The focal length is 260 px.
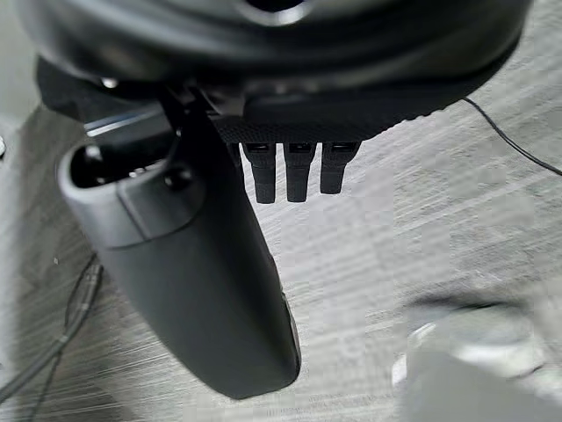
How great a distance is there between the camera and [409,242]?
575mm

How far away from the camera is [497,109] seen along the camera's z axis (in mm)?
528

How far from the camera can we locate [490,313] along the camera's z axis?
0.495 metres

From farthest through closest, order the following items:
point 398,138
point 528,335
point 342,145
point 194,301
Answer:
point 398,138 → point 528,335 → point 342,145 → point 194,301

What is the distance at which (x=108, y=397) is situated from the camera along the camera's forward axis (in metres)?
0.996

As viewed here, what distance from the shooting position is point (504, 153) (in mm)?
513

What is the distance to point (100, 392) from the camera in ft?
3.356

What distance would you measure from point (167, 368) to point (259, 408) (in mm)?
363

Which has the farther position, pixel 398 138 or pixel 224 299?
pixel 398 138

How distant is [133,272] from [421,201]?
24.09 inches

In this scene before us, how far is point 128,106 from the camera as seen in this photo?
0.159ft

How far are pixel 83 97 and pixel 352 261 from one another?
63.0 cm

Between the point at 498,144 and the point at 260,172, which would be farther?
the point at 498,144

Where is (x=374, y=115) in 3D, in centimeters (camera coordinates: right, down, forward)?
(2.1, -2.3, 6.2)

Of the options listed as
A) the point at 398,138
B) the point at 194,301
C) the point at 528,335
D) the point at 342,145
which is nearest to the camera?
the point at 194,301

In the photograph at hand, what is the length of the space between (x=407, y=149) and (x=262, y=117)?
2.024 ft

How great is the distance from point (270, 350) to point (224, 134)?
0.064m

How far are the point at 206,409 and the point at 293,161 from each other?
0.913m

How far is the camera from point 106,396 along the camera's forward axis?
3.289ft

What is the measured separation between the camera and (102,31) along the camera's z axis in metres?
0.039

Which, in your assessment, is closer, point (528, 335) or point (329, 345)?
point (528, 335)

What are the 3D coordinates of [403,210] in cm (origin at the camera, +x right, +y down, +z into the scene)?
(26.0, -1.0, 58.8)

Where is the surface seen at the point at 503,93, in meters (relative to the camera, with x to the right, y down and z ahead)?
(0.434, -0.242, 0.527)
